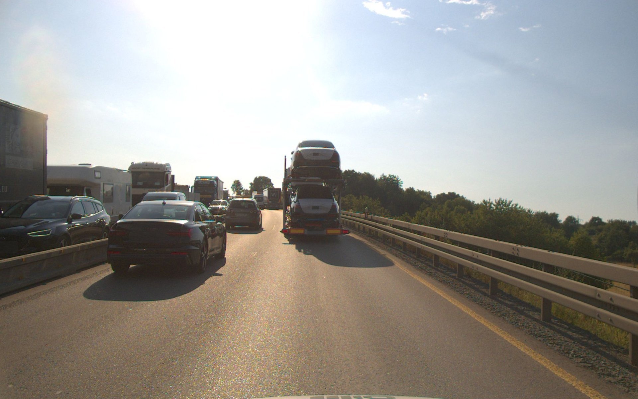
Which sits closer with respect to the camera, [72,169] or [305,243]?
[305,243]

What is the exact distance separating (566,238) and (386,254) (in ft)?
212

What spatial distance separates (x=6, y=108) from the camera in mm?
15095

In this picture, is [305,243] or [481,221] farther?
[481,221]

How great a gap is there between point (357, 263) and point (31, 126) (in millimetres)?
10705

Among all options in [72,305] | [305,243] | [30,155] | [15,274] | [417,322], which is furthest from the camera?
[305,243]

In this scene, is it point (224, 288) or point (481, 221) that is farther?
point (481, 221)

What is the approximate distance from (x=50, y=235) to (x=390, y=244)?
11.5m

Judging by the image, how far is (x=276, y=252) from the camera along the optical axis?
15551 millimetres

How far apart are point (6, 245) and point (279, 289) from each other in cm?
644

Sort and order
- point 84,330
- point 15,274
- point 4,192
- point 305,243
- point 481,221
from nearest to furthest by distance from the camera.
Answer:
point 84,330 → point 15,274 → point 4,192 → point 305,243 → point 481,221

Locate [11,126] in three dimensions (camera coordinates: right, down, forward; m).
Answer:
(-8.85, -1.89, 15.17)

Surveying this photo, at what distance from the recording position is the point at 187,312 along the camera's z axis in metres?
7.07

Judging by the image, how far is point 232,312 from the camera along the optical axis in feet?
23.7

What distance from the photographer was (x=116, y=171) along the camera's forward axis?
2484 cm

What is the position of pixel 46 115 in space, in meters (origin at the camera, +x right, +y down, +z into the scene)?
(-9.06, -2.51, 17.51)

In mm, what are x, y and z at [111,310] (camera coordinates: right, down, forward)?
(-2855, 1464, 7213)

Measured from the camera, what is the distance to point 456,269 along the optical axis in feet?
40.9

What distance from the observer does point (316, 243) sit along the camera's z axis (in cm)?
1913

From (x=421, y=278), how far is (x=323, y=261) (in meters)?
3.40

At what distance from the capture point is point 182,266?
9.69 meters

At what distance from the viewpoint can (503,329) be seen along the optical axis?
6465 mm

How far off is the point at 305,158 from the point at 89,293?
11503 millimetres
